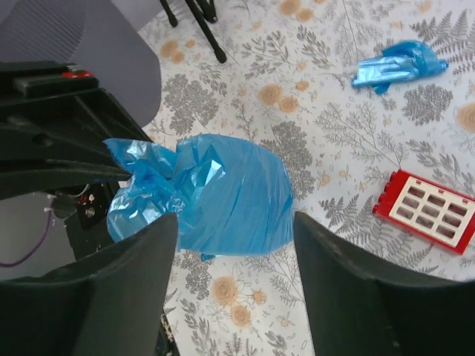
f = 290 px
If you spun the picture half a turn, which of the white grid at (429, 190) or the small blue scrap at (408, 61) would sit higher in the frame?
The white grid.
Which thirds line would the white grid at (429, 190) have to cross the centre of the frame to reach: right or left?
Left.
